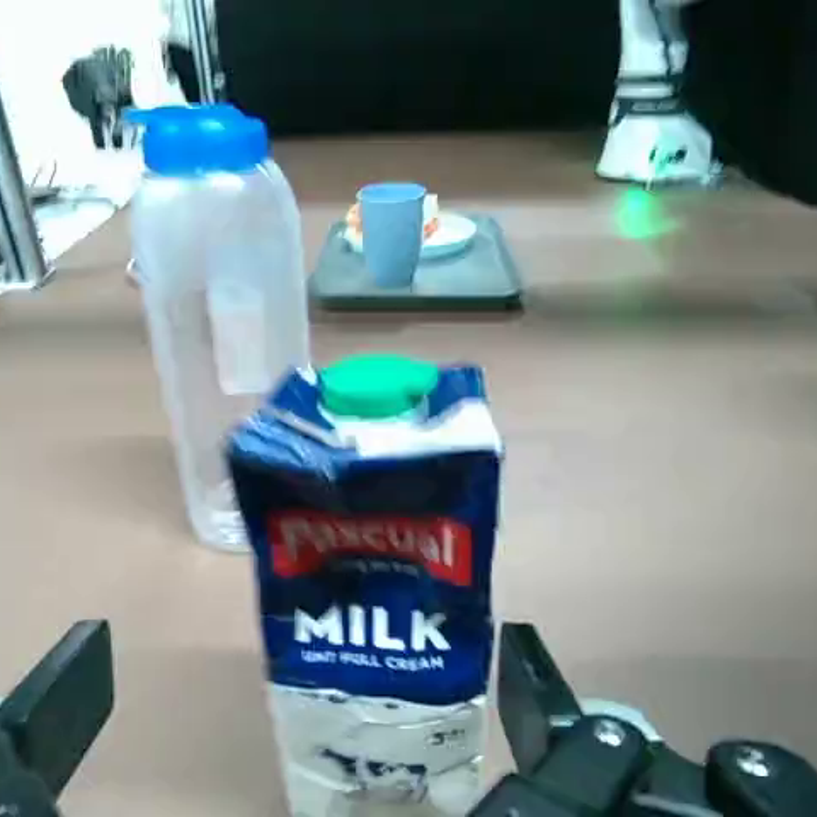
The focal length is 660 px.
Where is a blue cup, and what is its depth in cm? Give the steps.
Position in the image: (394, 205)
Opposite edges: (363, 234), (421, 234)
Apparent span = 421 − 363 = 58 px
True span ≈ 6.7 cm
Depth = focal length × true span / apparent span = 660 × 6.7 / 58 = 76.2 cm
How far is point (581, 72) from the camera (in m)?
1.739
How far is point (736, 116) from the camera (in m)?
1.236
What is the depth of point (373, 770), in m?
0.220
